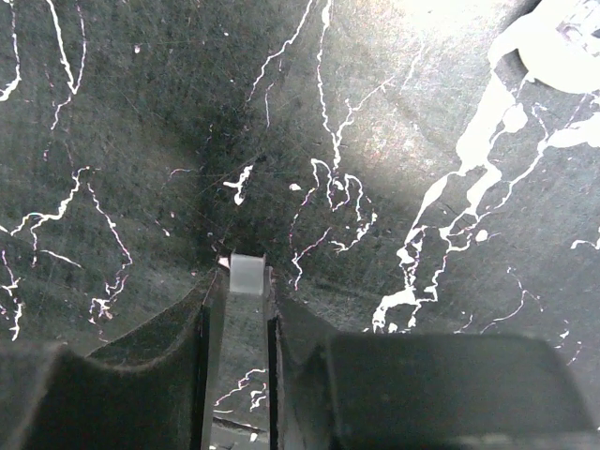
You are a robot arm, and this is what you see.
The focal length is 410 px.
So how far away from us is the spot at pixel column 235, row 405 in this picture? (Unit: centimeters) Return JSON.
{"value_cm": 20.6}
Need depth of the spot at pixel column 473, row 235 from the camera. (Unit: centimeters) Return JSON.
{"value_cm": 15.7}
Is the spot at pixel column 420, row 112 or is the spot at pixel column 97, row 238 the farther one from the camera? Return JSON.
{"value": "spot at pixel column 97, row 238"}
Measure the spot at pixel column 306, row 239 to the spot at pixel column 222, row 111, straight line. (Unit: centimeters) Return JSON.
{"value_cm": 5.7}
